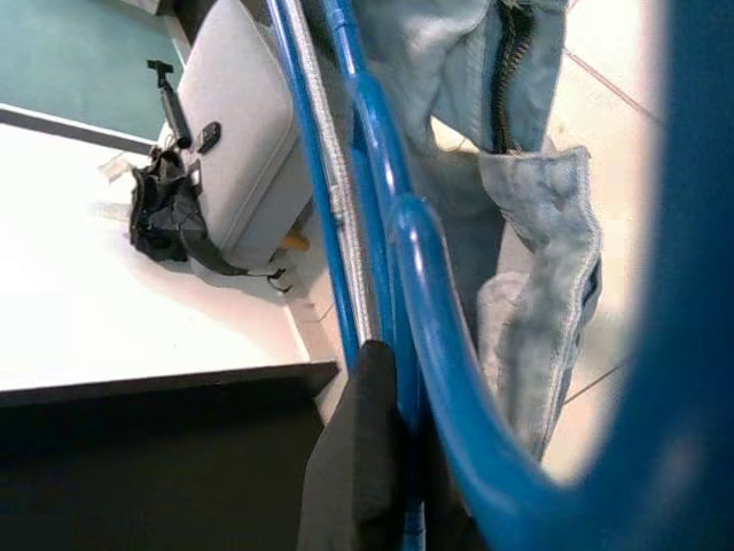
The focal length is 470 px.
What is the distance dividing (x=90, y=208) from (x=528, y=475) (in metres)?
1.285

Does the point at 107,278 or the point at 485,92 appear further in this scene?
the point at 107,278

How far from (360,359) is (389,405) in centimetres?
1.1

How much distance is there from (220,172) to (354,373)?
104.2 centimetres

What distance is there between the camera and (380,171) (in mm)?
78

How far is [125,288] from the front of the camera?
103.1 cm

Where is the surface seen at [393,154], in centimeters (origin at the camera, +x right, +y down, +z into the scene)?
(0.4, -2.0, 7.8)

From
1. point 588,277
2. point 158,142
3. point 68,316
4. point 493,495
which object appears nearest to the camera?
point 493,495

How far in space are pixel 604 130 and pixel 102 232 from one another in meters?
1.090

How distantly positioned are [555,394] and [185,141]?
1.194 metres

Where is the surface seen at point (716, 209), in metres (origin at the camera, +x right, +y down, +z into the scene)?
(0.079, -0.015, 0.106)

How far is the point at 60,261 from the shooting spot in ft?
3.247

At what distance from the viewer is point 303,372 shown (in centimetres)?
114.5

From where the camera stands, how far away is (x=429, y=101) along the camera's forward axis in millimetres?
161

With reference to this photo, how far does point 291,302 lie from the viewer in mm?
1274

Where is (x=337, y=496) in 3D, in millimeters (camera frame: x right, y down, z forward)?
(-5, 33, 69)

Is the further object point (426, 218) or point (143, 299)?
point (143, 299)

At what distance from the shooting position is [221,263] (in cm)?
110.2

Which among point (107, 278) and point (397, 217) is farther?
point (107, 278)

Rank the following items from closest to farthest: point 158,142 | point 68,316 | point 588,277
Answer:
point 588,277 → point 68,316 → point 158,142

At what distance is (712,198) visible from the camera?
0.357ft

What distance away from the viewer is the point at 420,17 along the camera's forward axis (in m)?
0.147

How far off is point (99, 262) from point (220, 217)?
0.287 metres
